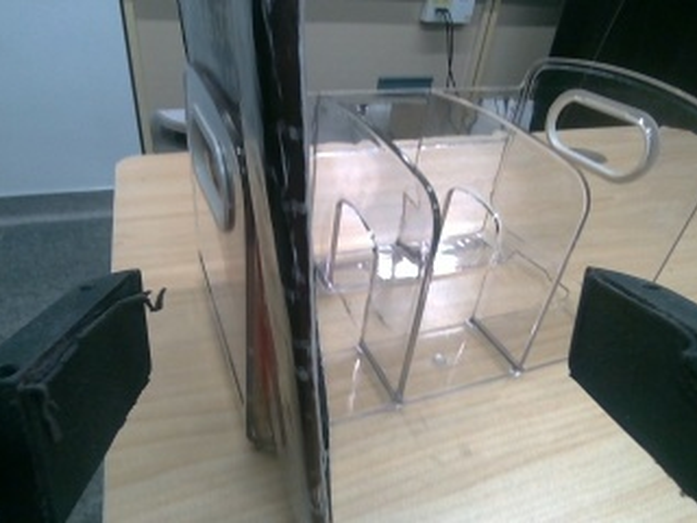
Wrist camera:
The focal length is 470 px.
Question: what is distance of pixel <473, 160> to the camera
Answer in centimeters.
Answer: 28.5 centimeters

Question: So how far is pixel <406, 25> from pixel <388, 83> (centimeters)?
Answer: 18.8 centimeters

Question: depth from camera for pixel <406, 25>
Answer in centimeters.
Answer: 154.3 centimeters

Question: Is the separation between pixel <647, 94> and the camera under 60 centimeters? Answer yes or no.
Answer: yes

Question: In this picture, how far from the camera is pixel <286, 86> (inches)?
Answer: 2.9 inches

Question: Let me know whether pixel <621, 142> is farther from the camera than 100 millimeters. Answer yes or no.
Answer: yes

